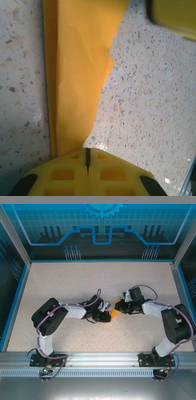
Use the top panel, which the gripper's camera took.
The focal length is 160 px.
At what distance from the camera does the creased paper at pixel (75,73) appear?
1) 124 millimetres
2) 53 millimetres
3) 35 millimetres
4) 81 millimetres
4)
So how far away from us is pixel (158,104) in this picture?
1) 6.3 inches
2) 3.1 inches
1)
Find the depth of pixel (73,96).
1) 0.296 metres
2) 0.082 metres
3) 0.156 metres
2)
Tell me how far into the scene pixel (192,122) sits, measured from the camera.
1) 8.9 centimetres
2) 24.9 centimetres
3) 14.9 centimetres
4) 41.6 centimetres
2)
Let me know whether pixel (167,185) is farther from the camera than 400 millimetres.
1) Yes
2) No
2)
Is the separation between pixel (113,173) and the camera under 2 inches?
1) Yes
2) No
2)
